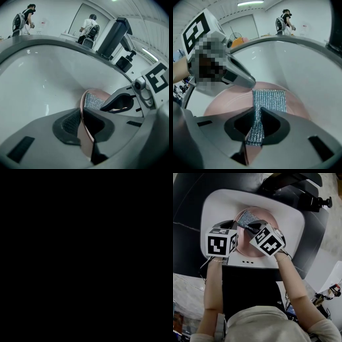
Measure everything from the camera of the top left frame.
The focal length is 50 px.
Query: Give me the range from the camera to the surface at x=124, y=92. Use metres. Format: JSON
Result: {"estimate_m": 0.122}
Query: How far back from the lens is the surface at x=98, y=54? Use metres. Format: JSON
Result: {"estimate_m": 0.144}
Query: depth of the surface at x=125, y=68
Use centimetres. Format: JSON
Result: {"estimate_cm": 23.6}
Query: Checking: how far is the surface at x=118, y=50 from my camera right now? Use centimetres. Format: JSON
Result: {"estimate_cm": 276.0}
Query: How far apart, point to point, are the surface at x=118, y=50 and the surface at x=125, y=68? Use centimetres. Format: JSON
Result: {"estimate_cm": 405.4}
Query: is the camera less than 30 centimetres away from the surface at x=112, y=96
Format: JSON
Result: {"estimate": true}
